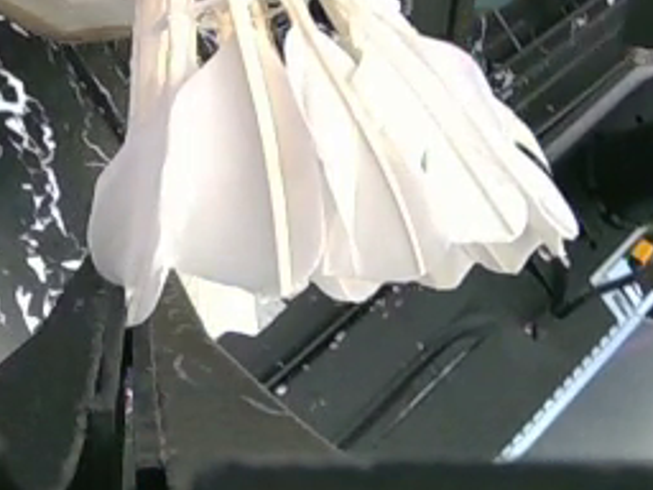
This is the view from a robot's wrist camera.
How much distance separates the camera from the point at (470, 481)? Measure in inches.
1.4 inches
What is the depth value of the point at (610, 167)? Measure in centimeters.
69.0 centimeters
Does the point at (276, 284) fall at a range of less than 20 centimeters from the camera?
yes
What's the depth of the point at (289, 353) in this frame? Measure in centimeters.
57.4 centimeters
